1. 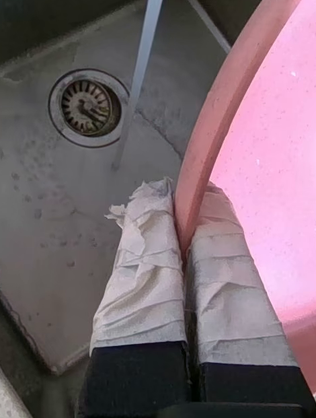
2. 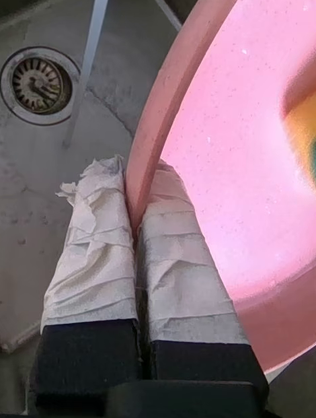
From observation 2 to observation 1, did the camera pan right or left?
left
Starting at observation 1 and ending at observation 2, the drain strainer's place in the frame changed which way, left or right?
left
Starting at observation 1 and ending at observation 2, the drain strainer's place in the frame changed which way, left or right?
left
